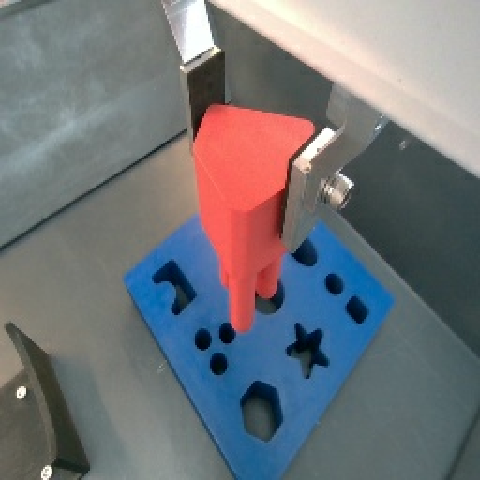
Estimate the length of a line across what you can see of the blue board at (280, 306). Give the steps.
Actual size ≈ 22.8 cm
Opposite edges: (185, 390), (346, 249)
Apparent size = sqrt((346 - 185)^2 + (390 - 249)^2) = 214 px
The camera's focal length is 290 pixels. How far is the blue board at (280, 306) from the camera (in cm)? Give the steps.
Depth = focal length * actual size / apparent size = 290 * 22.8 / 214 = 30.9 cm
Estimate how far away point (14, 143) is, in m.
0.406
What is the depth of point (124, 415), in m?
0.324
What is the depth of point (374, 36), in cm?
6.5
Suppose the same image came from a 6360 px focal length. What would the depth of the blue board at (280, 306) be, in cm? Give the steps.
Depth = focal length * actual size / apparent size = 6360 * 22.8 / 214 = 677.6 cm
